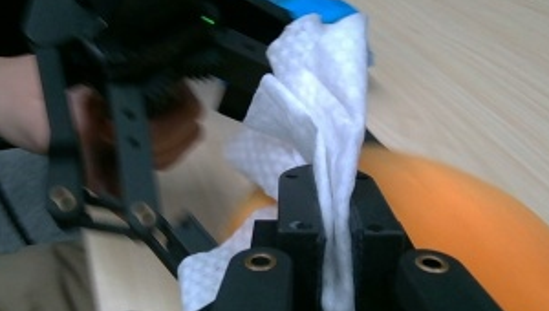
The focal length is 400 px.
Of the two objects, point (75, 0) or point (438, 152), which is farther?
point (438, 152)

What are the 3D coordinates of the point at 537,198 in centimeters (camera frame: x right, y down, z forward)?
(17.3, 2.8, 25.6)

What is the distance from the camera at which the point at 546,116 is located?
31.1 centimetres

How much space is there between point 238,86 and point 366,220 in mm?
109

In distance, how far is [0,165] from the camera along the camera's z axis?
4.025 feet

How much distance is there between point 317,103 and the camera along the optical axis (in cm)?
10.3

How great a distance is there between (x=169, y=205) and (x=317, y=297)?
0.687ft

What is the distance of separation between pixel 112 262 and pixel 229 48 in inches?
6.14

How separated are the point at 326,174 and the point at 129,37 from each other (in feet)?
0.314

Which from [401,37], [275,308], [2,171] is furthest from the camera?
[2,171]

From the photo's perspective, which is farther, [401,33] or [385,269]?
[401,33]

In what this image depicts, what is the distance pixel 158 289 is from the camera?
0.225m

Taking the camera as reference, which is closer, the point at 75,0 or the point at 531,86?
the point at 75,0

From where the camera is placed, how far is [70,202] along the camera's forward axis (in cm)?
12.2

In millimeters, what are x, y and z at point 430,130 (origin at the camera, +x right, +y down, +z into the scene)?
(121, -19, 306)

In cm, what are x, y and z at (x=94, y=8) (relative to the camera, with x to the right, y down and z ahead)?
(-6.1, -5.0, 13.8)

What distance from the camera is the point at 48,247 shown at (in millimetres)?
353

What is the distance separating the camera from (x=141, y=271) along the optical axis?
23.4 centimetres

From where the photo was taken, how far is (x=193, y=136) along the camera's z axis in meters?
0.212

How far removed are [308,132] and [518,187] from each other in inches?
9.00

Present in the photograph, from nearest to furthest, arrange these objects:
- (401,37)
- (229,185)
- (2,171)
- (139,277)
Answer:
(139,277), (229,185), (401,37), (2,171)

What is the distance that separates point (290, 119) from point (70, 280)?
30.0 cm

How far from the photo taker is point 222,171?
11.34 inches
